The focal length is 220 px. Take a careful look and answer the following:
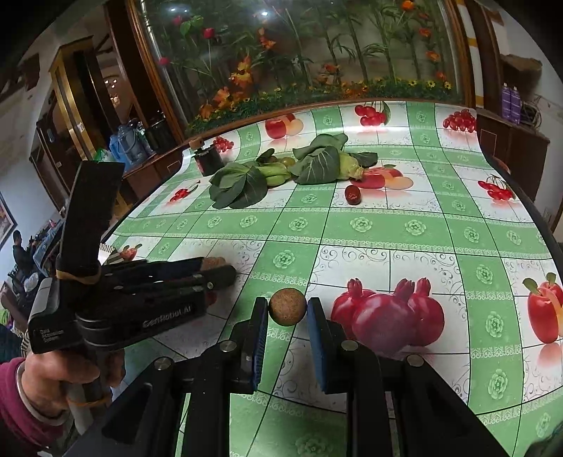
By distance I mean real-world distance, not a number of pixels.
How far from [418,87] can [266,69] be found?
2.698 feet

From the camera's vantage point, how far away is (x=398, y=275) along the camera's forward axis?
16.3 centimetres

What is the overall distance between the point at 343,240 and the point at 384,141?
276 millimetres

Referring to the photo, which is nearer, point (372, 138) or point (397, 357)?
point (397, 357)

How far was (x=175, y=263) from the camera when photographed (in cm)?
18.9

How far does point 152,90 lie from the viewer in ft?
3.50

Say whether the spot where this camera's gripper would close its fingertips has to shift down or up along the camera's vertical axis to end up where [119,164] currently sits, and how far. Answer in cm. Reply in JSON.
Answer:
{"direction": "up", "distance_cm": 8.3}

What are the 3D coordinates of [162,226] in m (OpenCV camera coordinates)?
(-0.217, -0.043, 0.343)

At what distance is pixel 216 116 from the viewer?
3.678 feet

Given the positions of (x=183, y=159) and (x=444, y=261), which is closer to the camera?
(x=444, y=261)

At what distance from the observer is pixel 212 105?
1080 millimetres

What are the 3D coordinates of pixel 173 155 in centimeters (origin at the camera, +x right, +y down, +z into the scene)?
(-76.5, -66.1, 127.0)

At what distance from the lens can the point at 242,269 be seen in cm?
21.5

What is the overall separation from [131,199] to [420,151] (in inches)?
92.02

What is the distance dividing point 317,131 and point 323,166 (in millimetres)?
192

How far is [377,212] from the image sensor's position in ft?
0.73

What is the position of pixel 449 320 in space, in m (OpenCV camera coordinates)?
(0.124, 0.052, 0.121)

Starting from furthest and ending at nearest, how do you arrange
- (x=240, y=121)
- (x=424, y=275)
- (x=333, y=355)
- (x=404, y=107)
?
(x=240, y=121)
(x=404, y=107)
(x=424, y=275)
(x=333, y=355)

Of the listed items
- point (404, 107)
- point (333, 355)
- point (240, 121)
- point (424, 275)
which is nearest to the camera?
point (333, 355)

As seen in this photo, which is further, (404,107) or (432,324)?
(404,107)

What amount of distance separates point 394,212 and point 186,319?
0.22 metres

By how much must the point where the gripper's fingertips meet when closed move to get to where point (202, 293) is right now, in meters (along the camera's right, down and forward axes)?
(-0.054, -0.008, 0.002)

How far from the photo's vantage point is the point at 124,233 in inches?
15.40

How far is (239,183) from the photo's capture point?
12.12 inches

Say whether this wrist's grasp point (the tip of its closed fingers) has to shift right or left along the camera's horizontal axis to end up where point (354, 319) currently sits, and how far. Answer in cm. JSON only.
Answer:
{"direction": "right", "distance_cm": 5.2}

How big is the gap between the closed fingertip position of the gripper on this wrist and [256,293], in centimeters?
6.5

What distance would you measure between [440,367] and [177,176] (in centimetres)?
68.0
